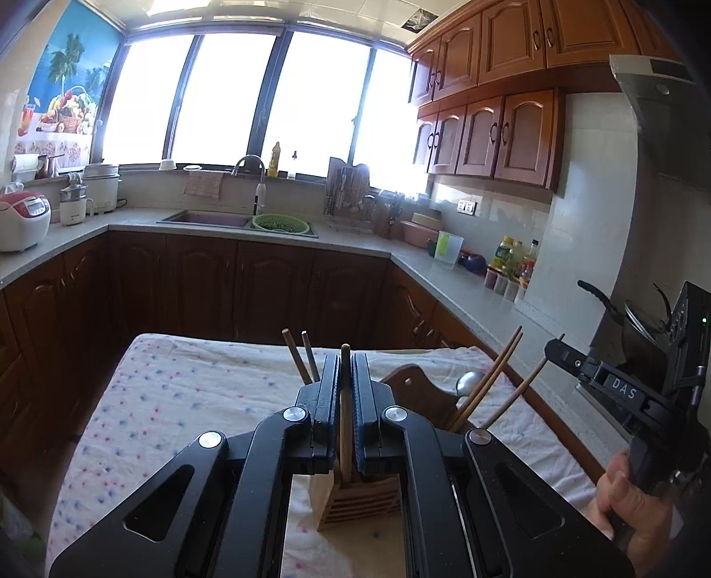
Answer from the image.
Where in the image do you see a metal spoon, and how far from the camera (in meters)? [469, 383], 0.25 m
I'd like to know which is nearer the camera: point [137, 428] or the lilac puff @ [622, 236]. Lilac puff not visible
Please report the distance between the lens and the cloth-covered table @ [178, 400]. Approx. 0.32 m
